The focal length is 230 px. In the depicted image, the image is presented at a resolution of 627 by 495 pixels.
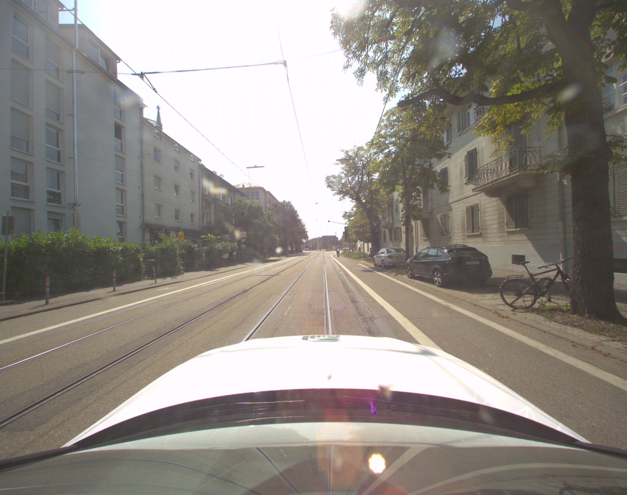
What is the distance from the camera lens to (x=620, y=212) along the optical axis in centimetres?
729

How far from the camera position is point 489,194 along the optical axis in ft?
39.8

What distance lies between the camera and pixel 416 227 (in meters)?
23.2

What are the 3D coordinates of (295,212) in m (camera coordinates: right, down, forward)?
(-6.23, -9.25, 65.61)

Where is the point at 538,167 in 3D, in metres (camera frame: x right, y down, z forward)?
(4.64, -1.63, 4.93)

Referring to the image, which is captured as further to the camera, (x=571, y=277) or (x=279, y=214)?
(x=279, y=214)

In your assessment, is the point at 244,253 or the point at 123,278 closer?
the point at 123,278

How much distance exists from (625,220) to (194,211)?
34.9m

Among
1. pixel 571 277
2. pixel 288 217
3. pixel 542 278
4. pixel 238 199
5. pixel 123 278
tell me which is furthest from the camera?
pixel 288 217

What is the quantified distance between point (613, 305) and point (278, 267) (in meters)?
18.3

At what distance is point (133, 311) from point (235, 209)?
35.1 metres

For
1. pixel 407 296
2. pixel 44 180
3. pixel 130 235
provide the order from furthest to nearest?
pixel 130 235 > pixel 44 180 > pixel 407 296

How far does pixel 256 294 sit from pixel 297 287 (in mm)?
1777

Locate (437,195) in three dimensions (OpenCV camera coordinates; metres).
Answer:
(9.63, -4.00, 18.93)

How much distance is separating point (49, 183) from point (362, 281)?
20179 millimetres

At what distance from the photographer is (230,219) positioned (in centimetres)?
4386

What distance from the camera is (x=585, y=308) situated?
432 cm

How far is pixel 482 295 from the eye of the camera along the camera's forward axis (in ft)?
22.8

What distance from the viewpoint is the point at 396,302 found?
6.37m

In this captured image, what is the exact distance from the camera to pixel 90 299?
8397 millimetres

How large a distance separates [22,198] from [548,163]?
23099 mm

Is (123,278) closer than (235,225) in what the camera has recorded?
Yes

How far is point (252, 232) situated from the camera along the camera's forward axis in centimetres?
3657
